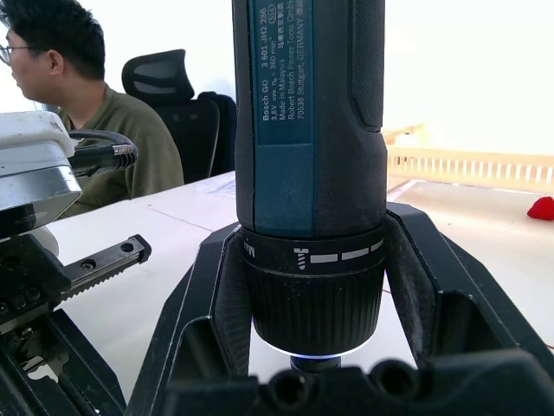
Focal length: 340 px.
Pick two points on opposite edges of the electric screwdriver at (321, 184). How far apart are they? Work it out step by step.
Actual span ≈ 3.5 cm
Endpoints: (237, 185), (385, 184)
Span in pixels = √((385 - 237)² + (185 - 184)²) = 148 px
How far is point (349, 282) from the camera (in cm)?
7.8
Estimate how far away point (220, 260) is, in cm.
7.4
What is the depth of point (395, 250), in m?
0.080
